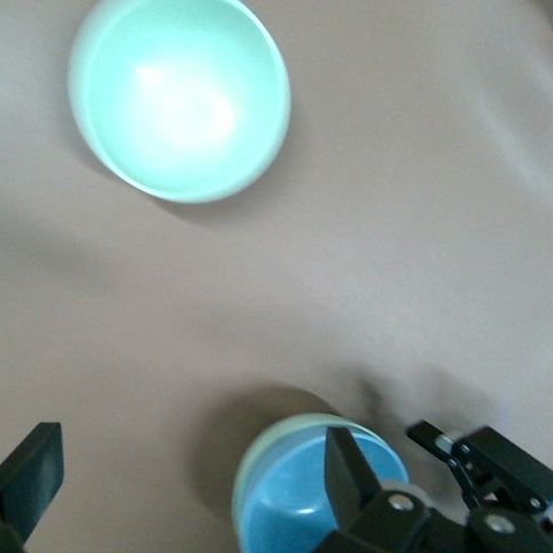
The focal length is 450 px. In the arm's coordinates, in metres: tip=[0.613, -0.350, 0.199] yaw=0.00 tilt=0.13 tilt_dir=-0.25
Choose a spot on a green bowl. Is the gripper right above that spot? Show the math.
Green bowl: at (179, 89)
Spot straight below the gripper: (178, 329)
Offset right in the picture ≈ 0.005 m
Offset up in the picture ≈ 0.183 m
Picture right, in the arm's axes = (cos(yaw), sin(yaw)) = (cos(0.00), sin(0.00)) = (1.000, 0.000)
Picture up, in the arm's axes = (-sin(yaw), cos(yaw)) = (0.000, 1.000)
Move = offset right × picture right + offset up × picture up = 0.005 × (1.000, 0.000) + 0.183 × (0.000, 1.000) = (0.005, 0.183) m
Goal = tip + move = (0.613, -0.350) + (0.005, 0.183) = (0.618, -0.167) m
Distance to move = √(0.005² + 0.183²) = 0.183 m
Lined up (within 0.02 m)? 0.183 ≥ 0.02, so no
